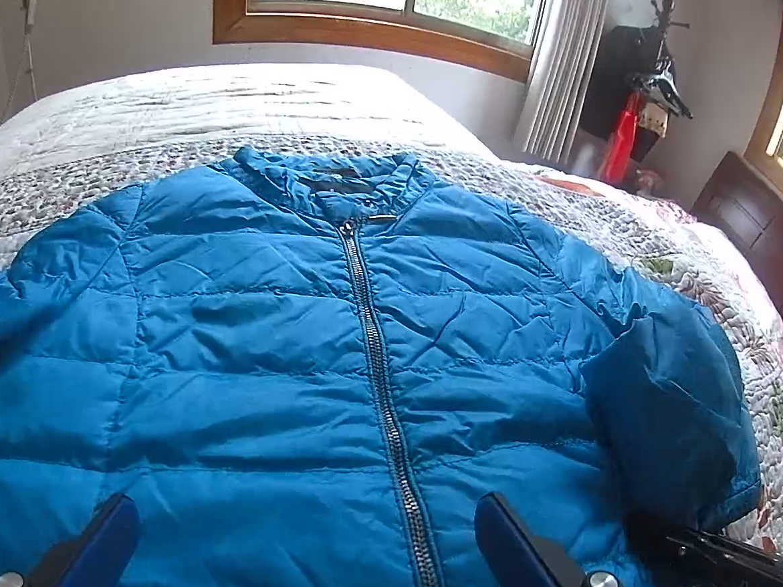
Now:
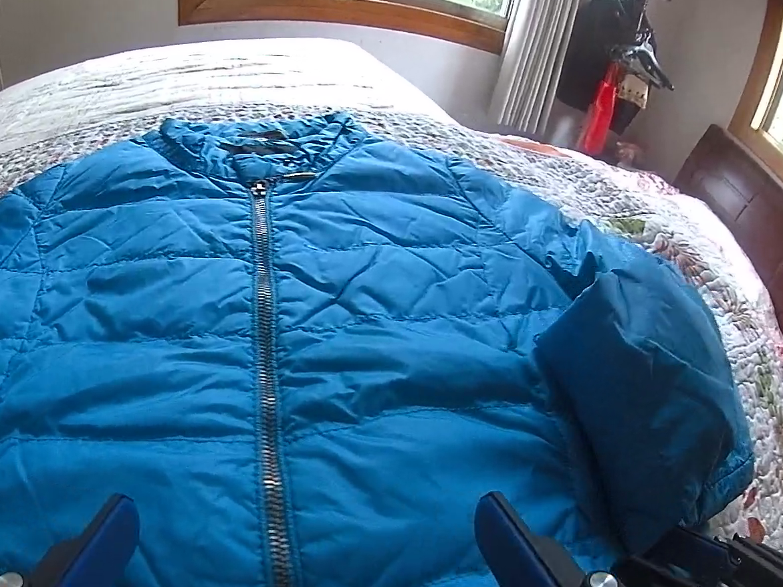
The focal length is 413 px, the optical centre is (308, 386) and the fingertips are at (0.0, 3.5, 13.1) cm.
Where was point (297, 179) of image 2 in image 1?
[380, 221]
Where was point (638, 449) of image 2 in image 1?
[661, 475]
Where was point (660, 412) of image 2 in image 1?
[676, 443]
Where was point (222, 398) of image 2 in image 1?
[359, 433]
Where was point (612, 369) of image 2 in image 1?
[641, 406]
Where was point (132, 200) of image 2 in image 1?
[222, 229]
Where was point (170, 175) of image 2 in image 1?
[259, 207]
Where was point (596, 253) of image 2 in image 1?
[641, 304]
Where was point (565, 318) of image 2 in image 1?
[606, 359]
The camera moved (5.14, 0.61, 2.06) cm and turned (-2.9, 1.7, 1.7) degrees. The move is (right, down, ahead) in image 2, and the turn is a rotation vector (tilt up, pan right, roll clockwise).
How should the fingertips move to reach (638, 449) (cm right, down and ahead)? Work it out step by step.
In image 1: (661, 475)
Lens distortion: too large to triangulate
Estimated depth ≈ 12.9 cm
Right of the camera ≈ 13.7 cm
Down from the camera ≈ 2.6 cm
Offset = (right, down, depth) - fingertips = (13.7, 2.6, 12.9) - (0.0, 3.5, 13.1) = (13.7, -0.9, -0.2) cm
Between the fingers? no
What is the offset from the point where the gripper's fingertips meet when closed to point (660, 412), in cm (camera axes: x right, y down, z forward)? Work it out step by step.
In image 1: (676, 443)
Lens distortion: too large to triangulate
Estimated depth ≈ 12.1 cm
Right of the camera ≈ 14.3 cm
Down from the camera ≈ 1.1 cm
Offset = (right, down, depth) - fingertips = (14.3, 1.1, 12.1) - (0.0, 3.5, 13.1) = (14.3, -2.4, -1.0) cm
Between the fingers? no
